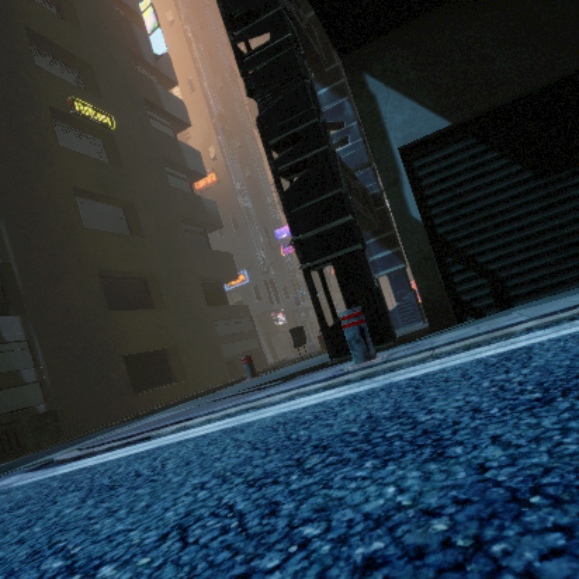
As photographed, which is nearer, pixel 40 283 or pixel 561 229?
pixel 561 229

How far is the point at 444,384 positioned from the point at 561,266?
14.0ft

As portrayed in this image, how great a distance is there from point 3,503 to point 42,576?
2.34m

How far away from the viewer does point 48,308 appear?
1362 cm

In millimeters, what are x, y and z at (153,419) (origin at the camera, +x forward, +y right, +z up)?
(6726, -1987, -1951)

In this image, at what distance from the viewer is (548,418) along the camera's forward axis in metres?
1.16

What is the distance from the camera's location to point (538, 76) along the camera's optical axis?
18.0 ft

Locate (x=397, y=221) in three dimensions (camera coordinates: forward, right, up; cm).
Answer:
(612, 149, 91)

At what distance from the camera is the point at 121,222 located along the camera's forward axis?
743 inches

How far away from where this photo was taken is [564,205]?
542 centimetres

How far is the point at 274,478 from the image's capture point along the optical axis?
4.85 feet

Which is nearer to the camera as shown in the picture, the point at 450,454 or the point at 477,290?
the point at 450,454

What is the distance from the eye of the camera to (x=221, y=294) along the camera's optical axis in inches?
935

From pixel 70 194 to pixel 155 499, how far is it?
1636 cm

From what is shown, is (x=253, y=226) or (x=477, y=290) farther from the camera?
(x=253, y=226)

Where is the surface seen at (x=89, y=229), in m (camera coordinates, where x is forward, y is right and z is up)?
(16.26, -6.82, 1.98)

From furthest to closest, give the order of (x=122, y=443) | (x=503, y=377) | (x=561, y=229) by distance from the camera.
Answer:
(x=561, y=229) > (x=122, y=443) > (x=503, y=377)

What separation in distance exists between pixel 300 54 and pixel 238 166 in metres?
33.9

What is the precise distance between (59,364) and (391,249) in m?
9.83

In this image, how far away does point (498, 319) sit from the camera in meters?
4.43

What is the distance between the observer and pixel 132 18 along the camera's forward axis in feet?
83.4

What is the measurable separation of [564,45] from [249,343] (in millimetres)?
19903

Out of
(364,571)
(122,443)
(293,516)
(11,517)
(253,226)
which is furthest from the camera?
(253,226)
